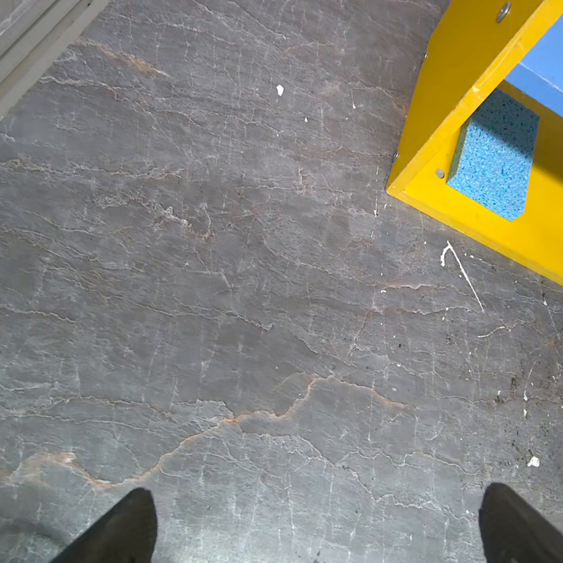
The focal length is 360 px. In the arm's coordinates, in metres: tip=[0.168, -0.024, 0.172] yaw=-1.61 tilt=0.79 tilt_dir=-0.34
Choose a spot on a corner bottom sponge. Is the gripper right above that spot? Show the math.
Corner bottom sponge: pixel (495, 161)
Going straight down, the gripper lands at: (248, 455)
Offset right in the image ≈ 0.217 m
Offset up in the image ≈ 0.239 m
Image right, in the arm's axes = (cos(yaw), sin(yaw)) = (cos(-1.61), sin(-1.61)) = (-0.039, -0.999)
Image up, in the arm's axes = (-sin(yaw), cos(yaw)) = (0.999, -0.039)
Move = offset right · image right + offset up · image up = 0.217 · (-0.039, -0.999) + 0.239 · (0.999, -0.039) = (0.230, -0.226) m
New position = tip + move = (0.168, -0.024) + (0.230, -0.226) = (0.398, -0.250) m
Length of the move = √(0.230² + (-0.226)²) = 0.322 m
Lined up (within 0.02 m)? 0.322 ≥ 0.02, so no
